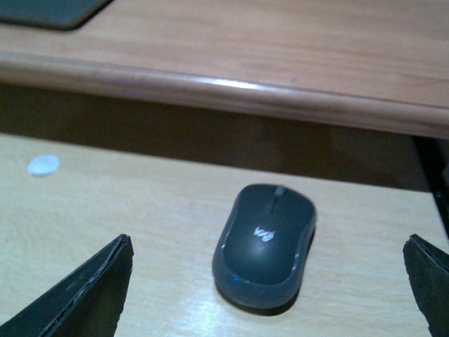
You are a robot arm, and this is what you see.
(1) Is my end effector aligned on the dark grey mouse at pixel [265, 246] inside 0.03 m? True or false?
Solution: false
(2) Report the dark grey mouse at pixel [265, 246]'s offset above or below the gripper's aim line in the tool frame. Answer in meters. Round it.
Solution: down: 0.07 m
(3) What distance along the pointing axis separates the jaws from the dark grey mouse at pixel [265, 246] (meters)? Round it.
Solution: around 0.07 m
